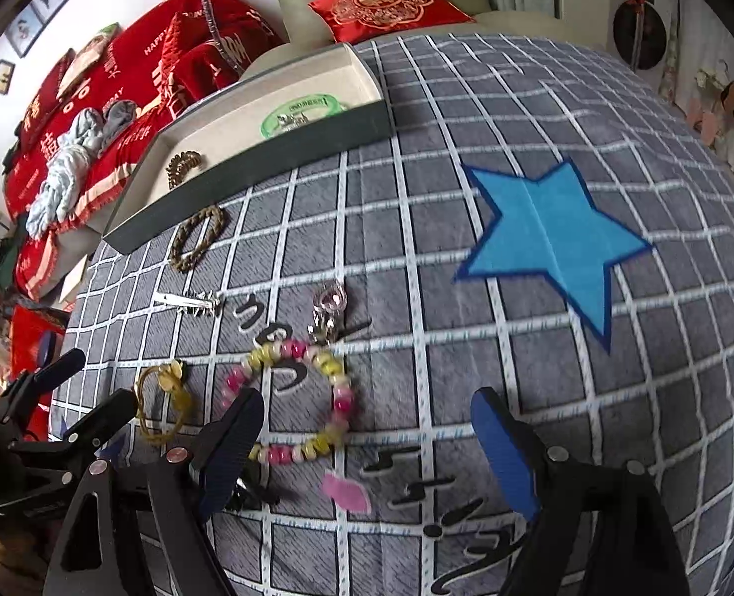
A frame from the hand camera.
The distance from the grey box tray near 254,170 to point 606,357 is 0.26 meters.
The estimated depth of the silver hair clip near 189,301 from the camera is 0.18 meters.
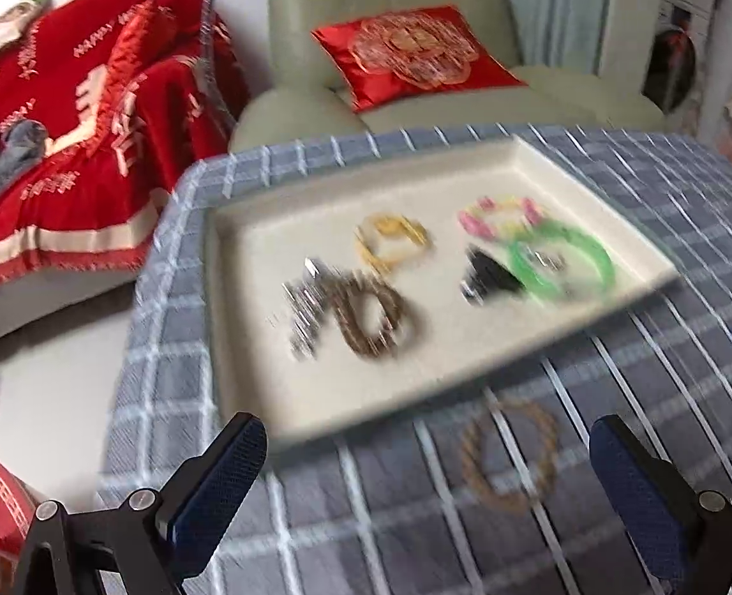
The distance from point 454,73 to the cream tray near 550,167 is 0.62 meters.
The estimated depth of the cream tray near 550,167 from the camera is 0.31 meters.
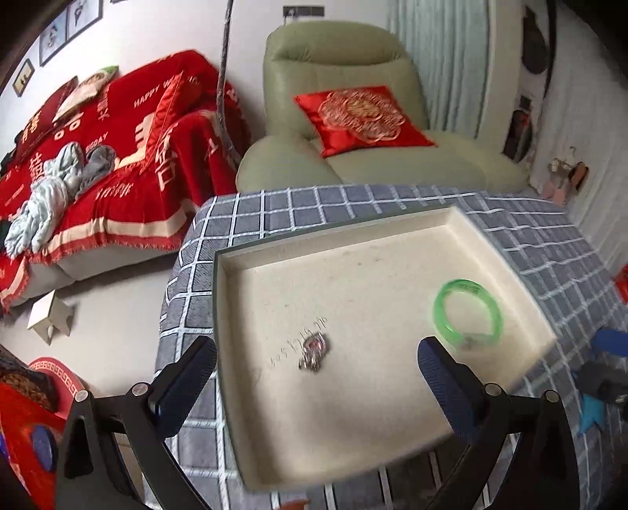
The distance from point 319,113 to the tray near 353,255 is 0.73 meters.
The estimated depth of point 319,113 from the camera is 0.74 meters.
